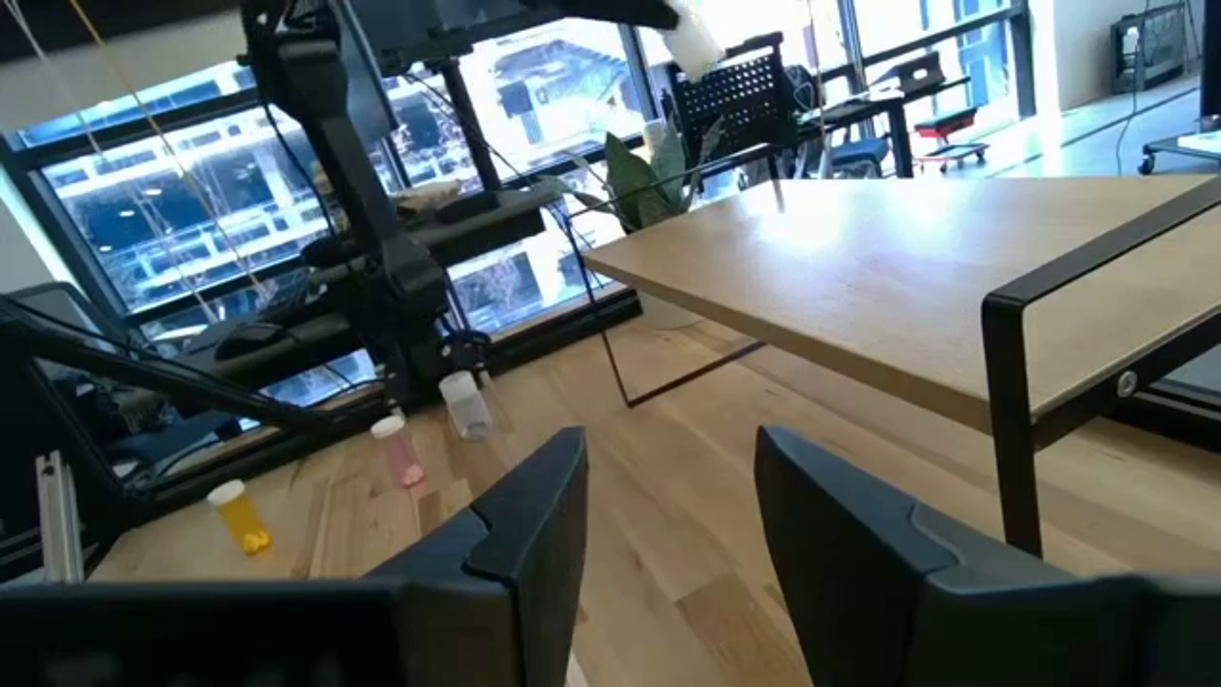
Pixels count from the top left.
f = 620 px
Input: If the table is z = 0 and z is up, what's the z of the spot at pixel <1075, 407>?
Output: about 151 mm
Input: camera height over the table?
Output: about 262 mm
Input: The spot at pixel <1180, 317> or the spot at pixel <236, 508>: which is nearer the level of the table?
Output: the spot at pixel <236, 508>
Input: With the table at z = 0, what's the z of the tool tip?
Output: about 203 mm
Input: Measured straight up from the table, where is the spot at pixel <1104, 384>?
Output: about 153 mm
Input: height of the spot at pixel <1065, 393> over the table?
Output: about 155 mm
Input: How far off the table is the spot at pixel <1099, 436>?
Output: about 0 mm
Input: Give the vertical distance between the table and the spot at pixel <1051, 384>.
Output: about 156 mm
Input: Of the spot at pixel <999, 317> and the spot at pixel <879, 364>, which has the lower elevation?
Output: the spot at pixel <879, 364>
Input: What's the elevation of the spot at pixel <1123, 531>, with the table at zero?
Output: about 0 mm
